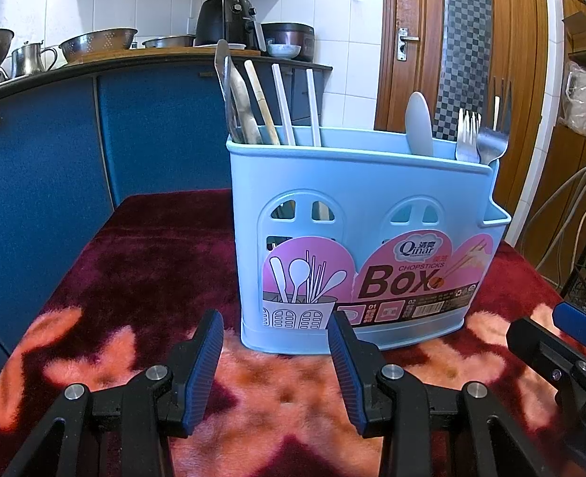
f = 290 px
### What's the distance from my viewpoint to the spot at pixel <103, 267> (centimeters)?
25.6 cm

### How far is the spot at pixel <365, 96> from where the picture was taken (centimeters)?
136.9 cm

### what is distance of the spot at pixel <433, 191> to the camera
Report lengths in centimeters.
13.8 cm

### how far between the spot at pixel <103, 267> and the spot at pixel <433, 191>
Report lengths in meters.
0.300 m

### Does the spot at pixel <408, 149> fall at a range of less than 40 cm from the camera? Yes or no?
yes

